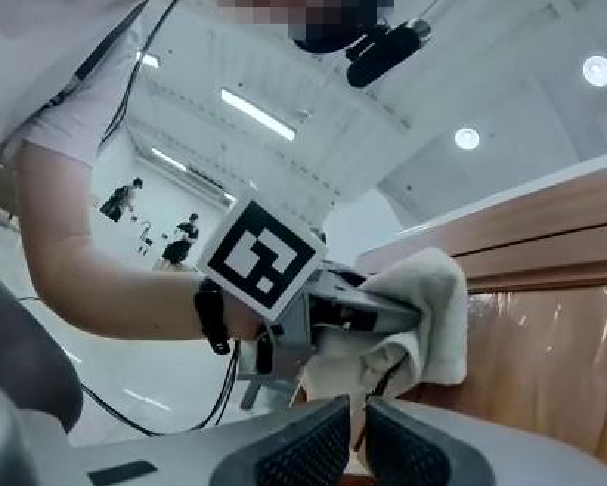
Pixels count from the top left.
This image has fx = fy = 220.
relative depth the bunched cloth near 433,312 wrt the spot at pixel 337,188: -4.47 meters.
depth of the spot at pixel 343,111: 2.95 meters.
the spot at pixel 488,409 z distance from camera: 0.11 meters.
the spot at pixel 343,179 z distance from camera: 4.30 meters.
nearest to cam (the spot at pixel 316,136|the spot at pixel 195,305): The spot at pixel 195,305.
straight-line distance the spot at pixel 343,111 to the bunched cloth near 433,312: 3.39 meters.
